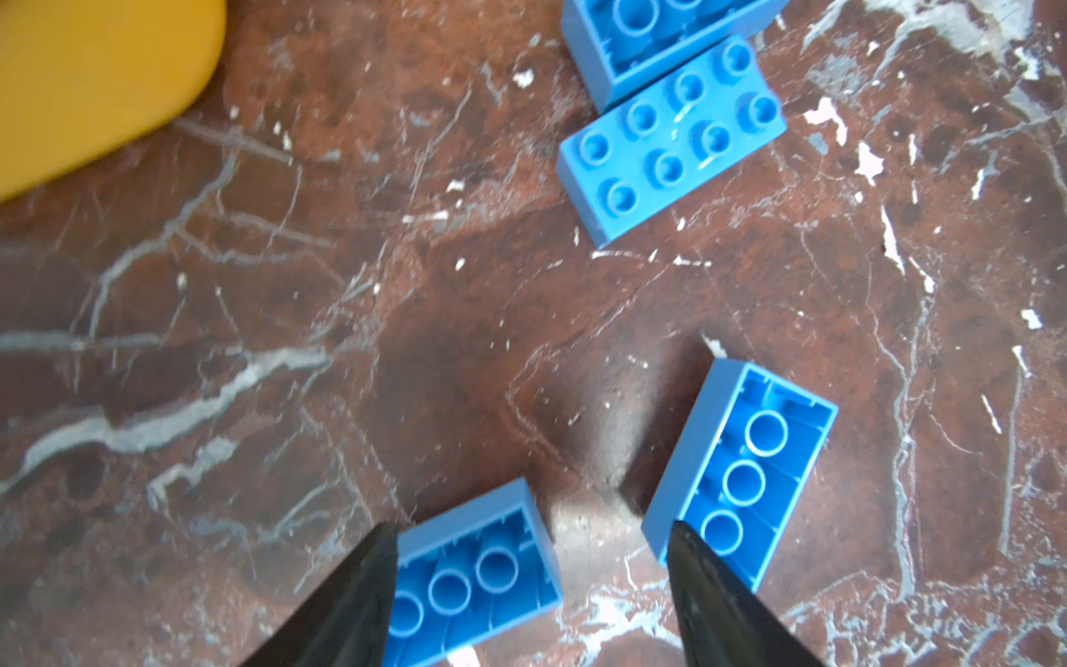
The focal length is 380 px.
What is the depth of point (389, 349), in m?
0.135
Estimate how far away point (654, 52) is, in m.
0.119
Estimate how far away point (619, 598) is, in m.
0.140
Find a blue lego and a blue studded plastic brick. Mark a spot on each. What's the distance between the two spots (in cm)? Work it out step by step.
Blue lego: at (650, 151), depth ~ 11.5 cm
Blue studded plastic brick: at (757, 427), depth ~ 12.2 cm
Offset in the image plane ~ 8.9 cm
Depth offset = 12.2 - 11.5 = 0.7 cm
Total distance = sqrt(offset in the image plane**2 + depth offset**2) = sqrt(8.9**2 + 0.7**2) = 8.9 cm
